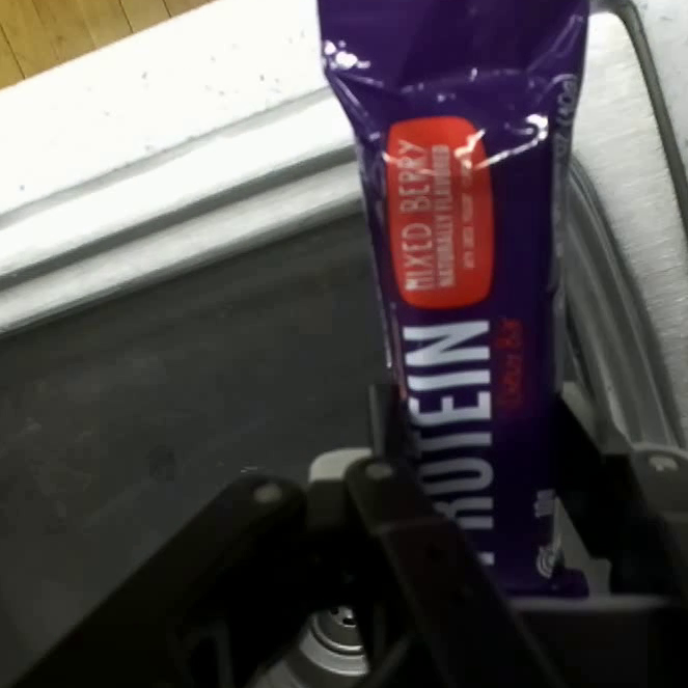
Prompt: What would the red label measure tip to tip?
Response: Probably 3.4 cm.

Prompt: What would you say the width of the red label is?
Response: My estimate is 1.8 cm.

